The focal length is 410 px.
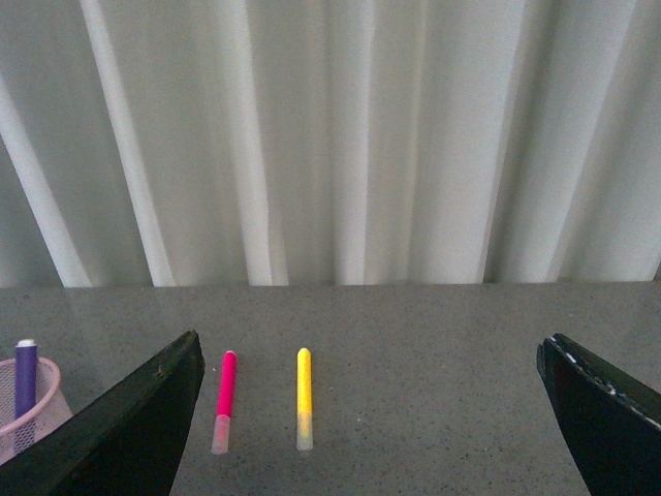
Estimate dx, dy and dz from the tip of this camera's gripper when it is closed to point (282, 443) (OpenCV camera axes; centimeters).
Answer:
(-5.6, 16.5, 30.2)

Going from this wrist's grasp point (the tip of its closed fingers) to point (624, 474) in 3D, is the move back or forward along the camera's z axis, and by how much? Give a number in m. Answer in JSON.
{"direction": "back", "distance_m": 0.026}

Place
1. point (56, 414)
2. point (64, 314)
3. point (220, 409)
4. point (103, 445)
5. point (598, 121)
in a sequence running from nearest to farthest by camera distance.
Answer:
point (103, 445)
point (56, 414)
point (220, 409)
point (598, 121)
point (64, 314)

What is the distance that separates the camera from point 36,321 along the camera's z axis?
579 millimetres

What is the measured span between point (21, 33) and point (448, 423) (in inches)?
25.90

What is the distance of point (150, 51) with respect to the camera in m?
0.50

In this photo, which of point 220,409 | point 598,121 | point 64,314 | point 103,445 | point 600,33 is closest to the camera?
point 103,445

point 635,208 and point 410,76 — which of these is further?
point 635,208

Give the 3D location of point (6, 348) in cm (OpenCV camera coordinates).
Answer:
(-42.2, 12.5, 52.9)

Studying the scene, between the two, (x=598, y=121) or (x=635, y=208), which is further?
(x=635, y=208)

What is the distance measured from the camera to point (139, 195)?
1.872 ft

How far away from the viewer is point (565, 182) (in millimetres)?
568

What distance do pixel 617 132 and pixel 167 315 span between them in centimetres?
68.0

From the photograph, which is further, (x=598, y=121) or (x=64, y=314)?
(x=64, y=314)

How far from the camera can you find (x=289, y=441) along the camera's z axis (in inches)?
15.89

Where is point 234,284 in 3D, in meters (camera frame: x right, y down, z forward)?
(-0.163, 0.054, 0.701)

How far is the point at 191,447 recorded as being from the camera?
39.9 centimetres

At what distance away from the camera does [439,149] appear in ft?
1.88

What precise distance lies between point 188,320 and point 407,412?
0.32 m

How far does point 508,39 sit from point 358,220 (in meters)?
0.29

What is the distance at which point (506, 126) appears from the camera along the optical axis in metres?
0.53

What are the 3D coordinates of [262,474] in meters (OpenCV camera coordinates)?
(-0.062, 0.203, 0.374)

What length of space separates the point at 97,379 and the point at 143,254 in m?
0.27

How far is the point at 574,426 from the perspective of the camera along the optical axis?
8.6 centimetres

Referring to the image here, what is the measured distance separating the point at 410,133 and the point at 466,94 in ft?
0.28

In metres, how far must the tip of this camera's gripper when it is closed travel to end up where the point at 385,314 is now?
0.49

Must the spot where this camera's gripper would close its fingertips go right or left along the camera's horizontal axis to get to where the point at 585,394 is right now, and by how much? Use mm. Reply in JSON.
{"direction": "right", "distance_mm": 44}
